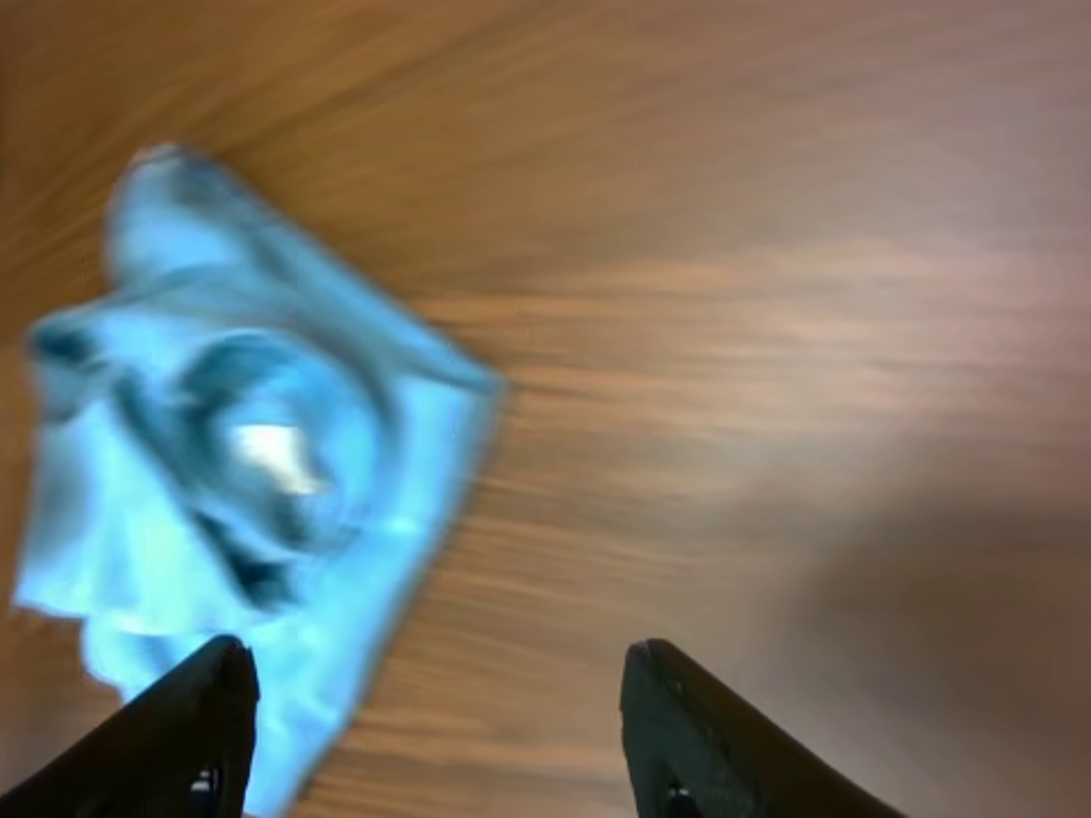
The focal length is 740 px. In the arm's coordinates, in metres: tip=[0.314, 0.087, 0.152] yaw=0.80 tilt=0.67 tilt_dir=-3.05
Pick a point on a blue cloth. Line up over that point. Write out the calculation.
Blue cloth: at (269, 416)
Going straight down, the gripper lands at: (702, 511)
Error right in the image ≈ -0.159 m
Error up in the image ≈ 0.027 m
Image right, in the arm's axes = (cos(yaw), sin(yaw)) = (cos(0.80), sin(0.80)) = (0.697, 0.717)
Image up, in the arm's axes = (-sin(yaw), cos(yaw)) = (-0.717, 0.697)
Move = error right × image right + error up × image up = -0.159 × (0.697, 0.717) + 0.027 × (-0.717, 0.697) = (-0.130, -0.095) m
Goal = tip + move = (0.314, 0.087) + (-0.130, -0.095) = (0.184, -0.008) m
Distance to move = √((-0.130)² + (-0.095)²) = 0.161 m
Lined up before the move (within 0.02 m)? 0.161 ≥ 0.02, so no
